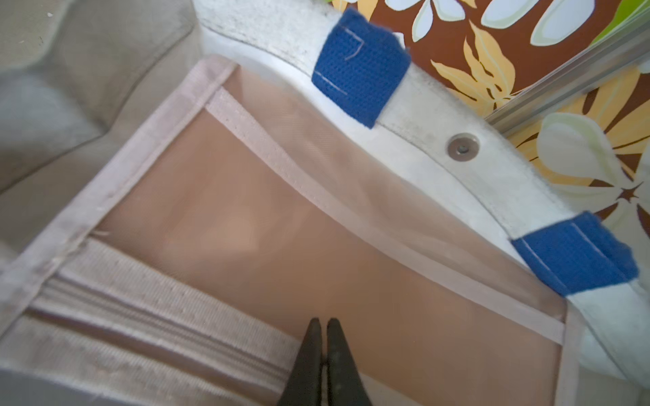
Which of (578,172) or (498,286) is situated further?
(578,172)

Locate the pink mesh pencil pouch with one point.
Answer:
(281, 228)

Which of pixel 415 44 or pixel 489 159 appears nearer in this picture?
pixel 489 159

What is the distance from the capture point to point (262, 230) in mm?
103

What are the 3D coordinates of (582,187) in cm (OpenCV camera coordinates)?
(29.9, -1.5, 26.2)

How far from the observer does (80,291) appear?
0.239ft

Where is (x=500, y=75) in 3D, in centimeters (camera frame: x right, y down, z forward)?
(25.3, -16.9, 32.6)

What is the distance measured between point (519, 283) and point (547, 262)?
19 mm

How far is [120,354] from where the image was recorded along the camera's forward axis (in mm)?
74

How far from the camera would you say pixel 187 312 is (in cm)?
8.3

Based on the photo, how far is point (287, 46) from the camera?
107mm

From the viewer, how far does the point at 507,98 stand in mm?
352

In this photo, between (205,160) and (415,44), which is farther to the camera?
(415,44)

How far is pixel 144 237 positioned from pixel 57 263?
2.2 cm

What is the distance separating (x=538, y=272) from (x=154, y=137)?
204 mm

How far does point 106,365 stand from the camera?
73 millimetres

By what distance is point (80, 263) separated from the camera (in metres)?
0.074

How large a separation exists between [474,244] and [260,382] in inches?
5.16
